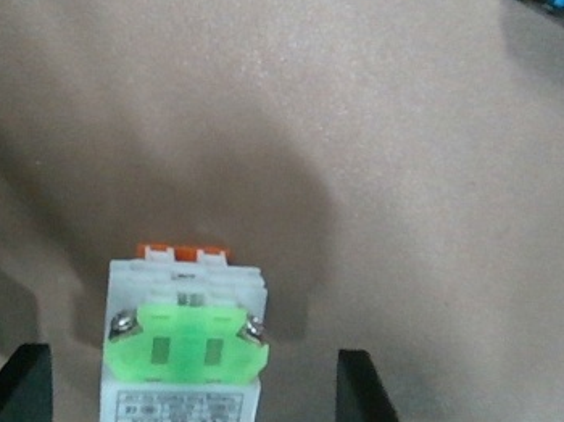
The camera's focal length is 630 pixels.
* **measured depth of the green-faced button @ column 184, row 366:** 14.0 cm
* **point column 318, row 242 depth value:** 16.6 cm
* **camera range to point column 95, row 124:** 14.1 cm
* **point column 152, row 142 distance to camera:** 14.6 cm
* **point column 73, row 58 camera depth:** 13.4 cm
